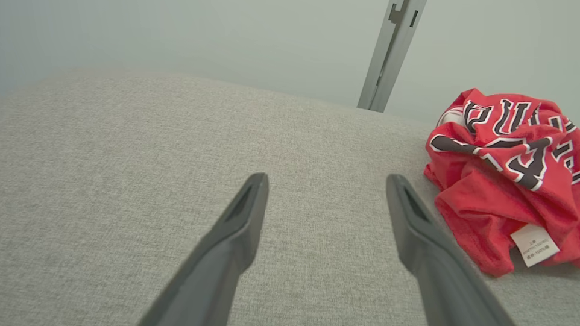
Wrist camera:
How much greater is the camera distance to pixel (x=304, y=59) than to pixel (x=518, y=207)?
Approximately 50.2 cm.
How much greater is the camera distance to pixel (x=154, y=37) than to pixel (x=8, y=96)?
Approximately 35.0 cm.
How far away from the viewer does pixel (x=517, y=60) sit?
Approximately 68.0 cm.
Guess how far pixel (x=403, y=3) is from the lens.
Approximately 63.8 cm.
Is pixel (x=483, y=206) less than 40 cm out from the lens? Reply YES or NO.
YES.
Judging from the image, how far is pixel (x=304, y=59) from pixel (x=403, y=3)?
Approximately 25.4 cm.
